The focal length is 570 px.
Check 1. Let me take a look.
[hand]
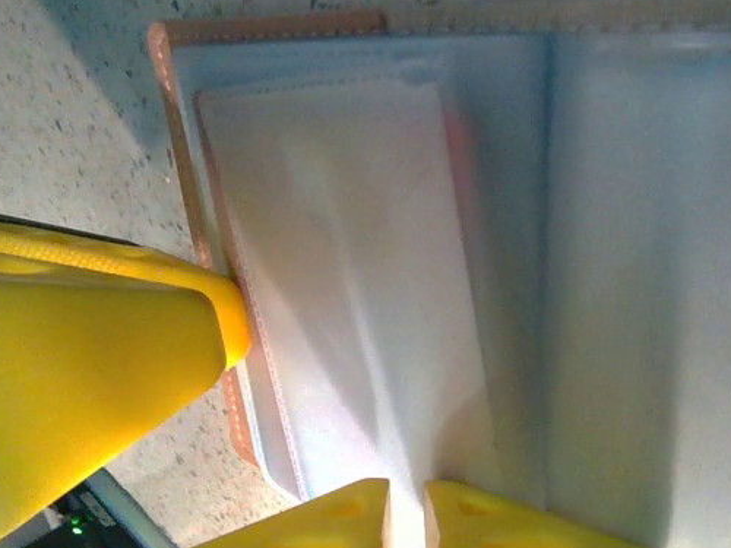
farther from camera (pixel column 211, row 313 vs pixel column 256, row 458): Pixel column 256, row 458.
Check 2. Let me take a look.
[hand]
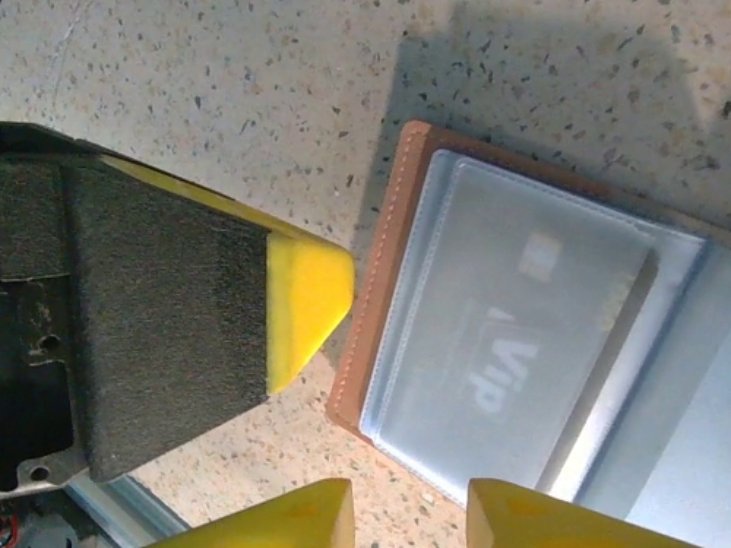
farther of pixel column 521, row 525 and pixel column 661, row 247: Pixel column 661, row 247.
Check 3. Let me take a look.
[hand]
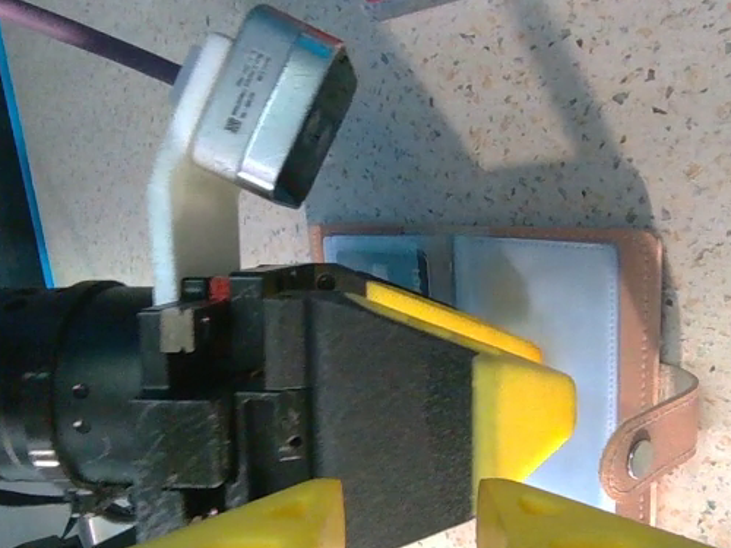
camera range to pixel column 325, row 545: 74 millimeters.
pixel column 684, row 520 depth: 169 millimeters.
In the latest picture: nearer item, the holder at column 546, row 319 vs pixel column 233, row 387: Pixel column 233, row 387.
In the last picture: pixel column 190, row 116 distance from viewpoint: 144 millimeters.
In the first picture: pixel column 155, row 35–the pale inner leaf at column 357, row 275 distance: 75 millimeters.
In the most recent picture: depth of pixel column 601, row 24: 162 millimeters.
